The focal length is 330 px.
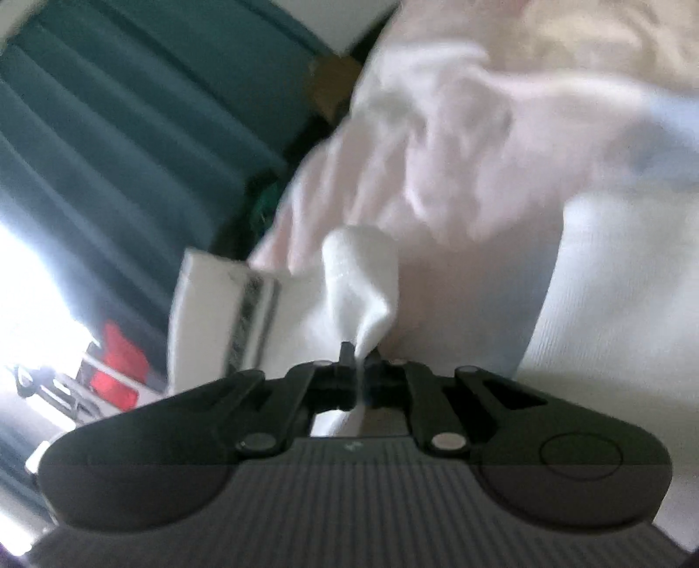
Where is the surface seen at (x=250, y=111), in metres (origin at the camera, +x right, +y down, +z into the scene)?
(-0.494, -0.763, 1.337)

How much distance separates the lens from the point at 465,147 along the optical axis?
21.4 centimetres

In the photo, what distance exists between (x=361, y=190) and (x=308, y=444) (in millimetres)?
265

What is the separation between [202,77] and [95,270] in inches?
39.90

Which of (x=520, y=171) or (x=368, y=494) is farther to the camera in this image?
(x=520, y=171)

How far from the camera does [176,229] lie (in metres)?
1.233

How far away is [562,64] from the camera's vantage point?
17.2 centimetres

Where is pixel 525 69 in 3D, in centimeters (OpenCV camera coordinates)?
(14.1, -16.8, 20.2)

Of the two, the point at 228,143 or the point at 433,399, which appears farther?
the point at 228,143

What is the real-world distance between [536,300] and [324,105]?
135.2cm

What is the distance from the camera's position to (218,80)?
124.9 centimetres

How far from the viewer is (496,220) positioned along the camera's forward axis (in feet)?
0.532

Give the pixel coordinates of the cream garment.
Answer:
[358,279]

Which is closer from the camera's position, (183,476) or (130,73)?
(183,476)

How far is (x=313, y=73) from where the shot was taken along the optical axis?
1.457 metres

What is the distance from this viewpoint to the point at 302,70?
1.431m

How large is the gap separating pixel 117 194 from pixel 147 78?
1.886ft

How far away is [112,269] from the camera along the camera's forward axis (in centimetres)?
110.2
